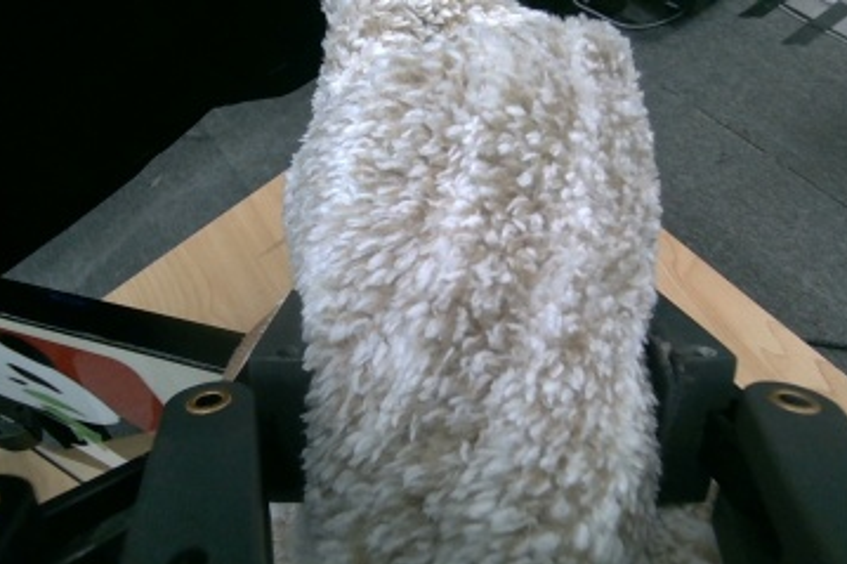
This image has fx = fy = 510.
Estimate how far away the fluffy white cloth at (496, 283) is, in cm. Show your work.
Actual size ≈ 5.0 cm
Opposite edges: (297, 287), (651, 280)
Size in the image = √((651 − 297)² + (287 − 280)²) = 354 px
Depth = focal length × actual size ÷ size in the image = 510 × 5.0 ÷ 354 = 7.2 cm
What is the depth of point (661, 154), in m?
1.22
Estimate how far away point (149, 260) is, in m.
1.32
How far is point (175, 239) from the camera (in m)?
1.33
